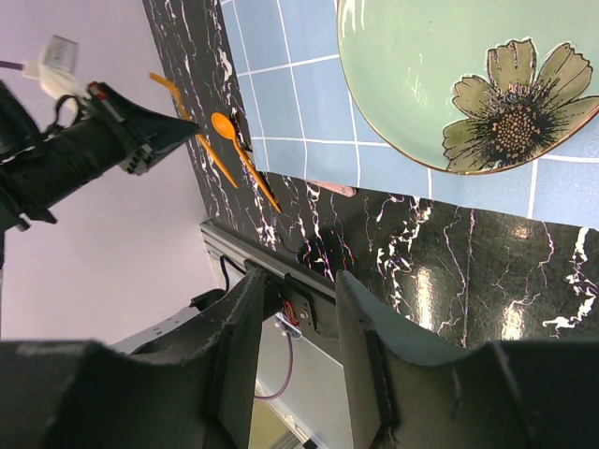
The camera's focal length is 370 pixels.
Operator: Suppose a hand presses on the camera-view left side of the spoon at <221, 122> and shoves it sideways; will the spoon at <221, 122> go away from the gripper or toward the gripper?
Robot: toward the gripper
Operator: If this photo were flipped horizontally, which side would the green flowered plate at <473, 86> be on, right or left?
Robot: left
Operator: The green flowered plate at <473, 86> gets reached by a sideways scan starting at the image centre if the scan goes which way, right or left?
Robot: right
